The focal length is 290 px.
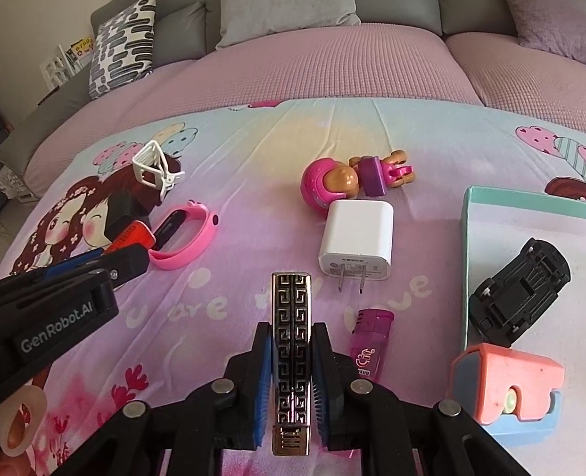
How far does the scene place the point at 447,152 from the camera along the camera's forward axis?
8.57 inches

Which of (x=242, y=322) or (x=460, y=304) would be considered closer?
(x=460, y=304)

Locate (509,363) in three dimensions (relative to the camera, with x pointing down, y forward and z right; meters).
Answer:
(0.044, 0.077, 0.080)

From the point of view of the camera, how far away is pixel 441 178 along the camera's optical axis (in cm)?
20.2

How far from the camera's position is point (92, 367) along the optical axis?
170 millimetres

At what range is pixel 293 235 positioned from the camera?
0.205 meters

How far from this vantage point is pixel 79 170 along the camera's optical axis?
1.292ft

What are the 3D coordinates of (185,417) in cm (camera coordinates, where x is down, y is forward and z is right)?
(4.7, 6.2, -2.8)

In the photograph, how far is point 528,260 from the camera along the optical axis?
0.120 meters

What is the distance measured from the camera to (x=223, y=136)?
12.42 inches

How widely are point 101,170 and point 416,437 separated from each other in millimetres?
467

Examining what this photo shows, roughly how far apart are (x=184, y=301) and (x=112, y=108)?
2.759 feet

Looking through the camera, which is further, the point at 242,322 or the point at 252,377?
the point at 242,322

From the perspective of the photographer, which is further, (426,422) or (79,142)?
(79,142)

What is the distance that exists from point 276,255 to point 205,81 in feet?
1.612

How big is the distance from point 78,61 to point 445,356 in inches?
83.25

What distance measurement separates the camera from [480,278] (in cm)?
14.6

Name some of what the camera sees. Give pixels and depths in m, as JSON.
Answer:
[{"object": "patterned lighter", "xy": [292, 347], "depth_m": 0.109}]
